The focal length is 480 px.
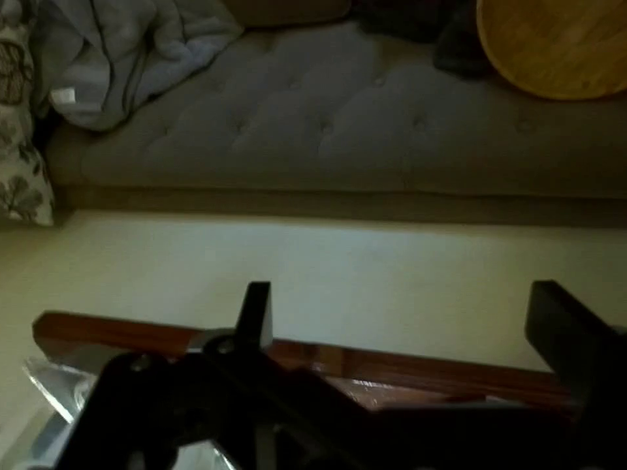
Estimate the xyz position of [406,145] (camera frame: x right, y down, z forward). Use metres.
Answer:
(0.148, -0.143, 0.766)

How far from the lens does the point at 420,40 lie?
0.85 metres

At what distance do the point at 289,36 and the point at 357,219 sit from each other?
39.2cm

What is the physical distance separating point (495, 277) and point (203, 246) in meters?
0.52

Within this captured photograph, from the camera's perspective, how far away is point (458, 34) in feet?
2.52

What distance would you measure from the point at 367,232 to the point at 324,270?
0.11 meters

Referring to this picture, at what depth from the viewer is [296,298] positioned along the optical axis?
79.0cm

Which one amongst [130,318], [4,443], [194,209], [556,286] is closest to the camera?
[556,286]

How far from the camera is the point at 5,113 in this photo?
2.695 feet

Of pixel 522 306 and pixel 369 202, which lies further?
pixel 369 202

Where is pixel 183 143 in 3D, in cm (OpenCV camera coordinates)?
(-23.6, -16.5, 86.9)

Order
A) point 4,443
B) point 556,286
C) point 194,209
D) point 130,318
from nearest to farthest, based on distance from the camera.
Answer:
point 556,286, point 4,443, point 130,318, point 194,209

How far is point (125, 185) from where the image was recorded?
0.94 m

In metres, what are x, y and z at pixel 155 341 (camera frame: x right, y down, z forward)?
(-0.221, 0.150, 0.671)

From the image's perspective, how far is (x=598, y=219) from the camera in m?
0.76

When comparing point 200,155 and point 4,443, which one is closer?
point 4,443

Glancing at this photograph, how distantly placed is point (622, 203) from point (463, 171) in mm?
240

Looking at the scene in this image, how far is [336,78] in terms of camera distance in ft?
2.86

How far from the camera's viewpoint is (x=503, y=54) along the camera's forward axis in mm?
731

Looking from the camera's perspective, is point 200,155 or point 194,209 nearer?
point 200,155

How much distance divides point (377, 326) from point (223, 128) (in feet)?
1.45

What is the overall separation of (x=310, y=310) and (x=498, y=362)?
0.940 feet

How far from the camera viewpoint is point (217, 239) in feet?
3.00
